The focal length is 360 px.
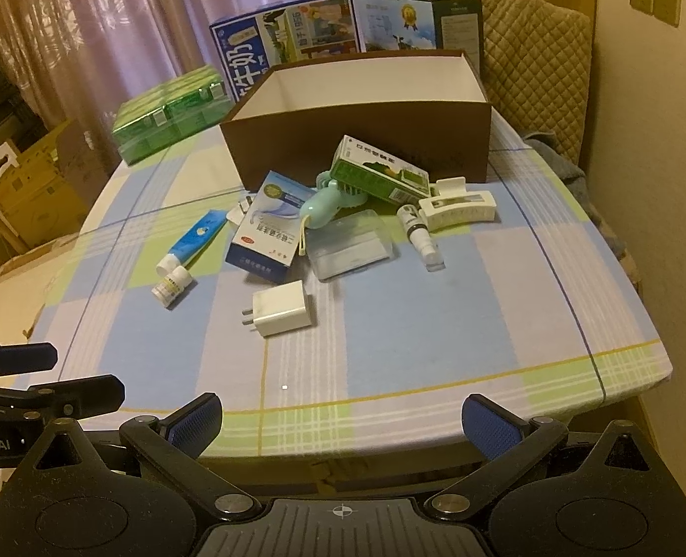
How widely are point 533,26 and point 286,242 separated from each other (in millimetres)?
837

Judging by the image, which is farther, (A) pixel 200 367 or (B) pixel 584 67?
(B) pixel 584 67

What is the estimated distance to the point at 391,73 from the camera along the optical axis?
1.886ft

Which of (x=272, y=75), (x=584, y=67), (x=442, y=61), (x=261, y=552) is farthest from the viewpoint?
(x=584, y=67)

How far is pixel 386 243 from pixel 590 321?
0.753 feet

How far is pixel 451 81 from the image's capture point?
0.565 m

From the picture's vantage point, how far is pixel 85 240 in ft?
1.804

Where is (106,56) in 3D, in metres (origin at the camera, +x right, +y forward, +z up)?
(-1.117, 1.265, 1.094)

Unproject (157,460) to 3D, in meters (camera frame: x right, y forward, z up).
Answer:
(-0.040, 0.065, -0.038)

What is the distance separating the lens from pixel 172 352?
35.5 centimetres

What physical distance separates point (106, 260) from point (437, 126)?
0.510 metres

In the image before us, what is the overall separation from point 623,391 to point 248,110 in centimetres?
58.6

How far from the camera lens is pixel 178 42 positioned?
1270mm

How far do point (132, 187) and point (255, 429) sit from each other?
577 mm

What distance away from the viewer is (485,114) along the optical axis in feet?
1.236

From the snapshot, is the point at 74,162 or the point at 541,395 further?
the point at 74,162

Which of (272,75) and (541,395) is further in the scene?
(272,75)

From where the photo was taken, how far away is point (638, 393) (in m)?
0.244

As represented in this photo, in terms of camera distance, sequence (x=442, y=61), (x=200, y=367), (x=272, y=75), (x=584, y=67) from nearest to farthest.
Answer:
(x=200, y=367) < (x=442, y=61) < (x=272, y=75) < (x=584, y=67)

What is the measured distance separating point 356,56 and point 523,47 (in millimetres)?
479

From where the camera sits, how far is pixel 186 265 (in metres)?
0.442

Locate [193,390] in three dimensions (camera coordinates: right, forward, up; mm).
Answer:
(-143, 322, -105)

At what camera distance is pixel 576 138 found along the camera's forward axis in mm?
848
